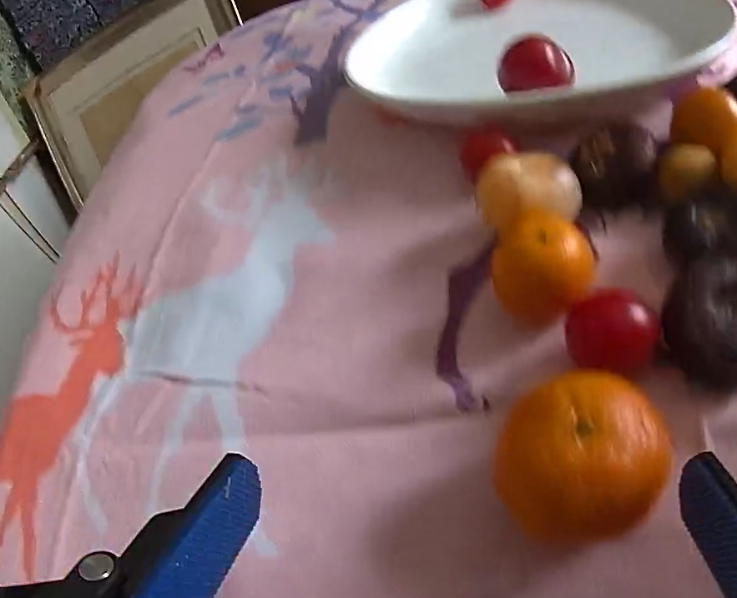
Can you see a large orange? Write 1 for yes and 0 for no. -> 1
Depth estimate for the spot at pixel x=56, y=454, please. Give it in cm. -> Its depth is about 21.8 cm.
Who's farther from the camera here, the spot at pixel x=83, y=378 or the spot at pixel x=633, y=373? -> That's the spot at pixel x=83, y=378.
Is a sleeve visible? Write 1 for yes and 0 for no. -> 0
Depth reading at the white oval plate @ x=677, y=18? Give it in cm. -> The camera is 26.4 cm from the white oval plate @ x=677, y=18.
